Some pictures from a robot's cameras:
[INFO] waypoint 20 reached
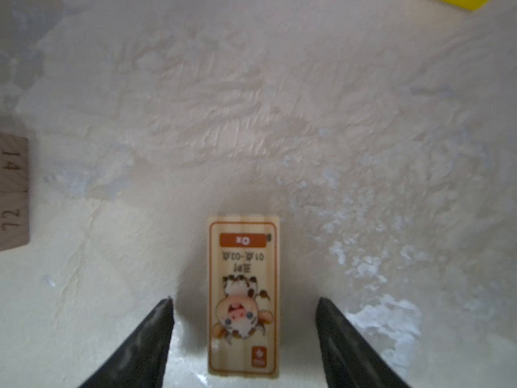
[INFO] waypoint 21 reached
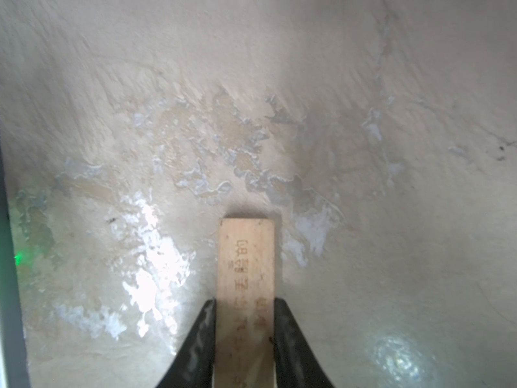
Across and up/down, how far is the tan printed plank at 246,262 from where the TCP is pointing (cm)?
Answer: right by 0.1, up by 2.0
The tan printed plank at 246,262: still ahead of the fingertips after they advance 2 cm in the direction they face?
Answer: No.
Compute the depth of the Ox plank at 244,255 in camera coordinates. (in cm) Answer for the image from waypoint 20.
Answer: 8.7
